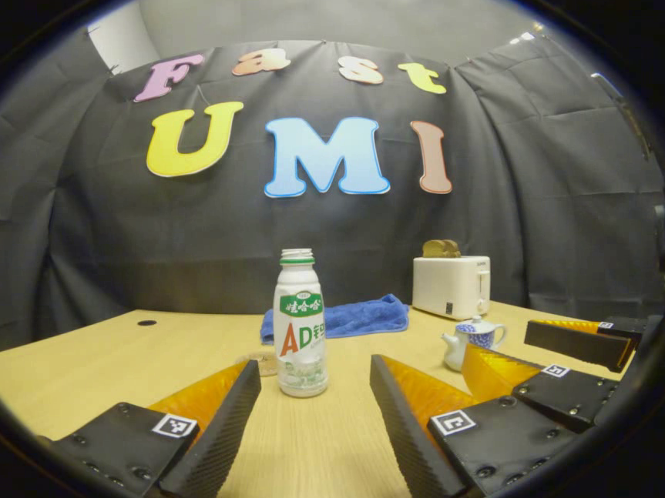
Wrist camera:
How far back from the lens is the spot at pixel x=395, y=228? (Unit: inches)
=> 28.1 in
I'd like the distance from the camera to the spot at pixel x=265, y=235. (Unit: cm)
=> 65.6 cm
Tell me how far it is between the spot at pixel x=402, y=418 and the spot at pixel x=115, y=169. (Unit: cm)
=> 105.3 cm
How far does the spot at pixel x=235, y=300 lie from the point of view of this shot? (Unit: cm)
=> 65.1 cm
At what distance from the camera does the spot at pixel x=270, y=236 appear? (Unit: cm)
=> 65.7 cm
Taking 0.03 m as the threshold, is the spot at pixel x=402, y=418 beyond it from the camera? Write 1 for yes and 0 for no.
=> 1
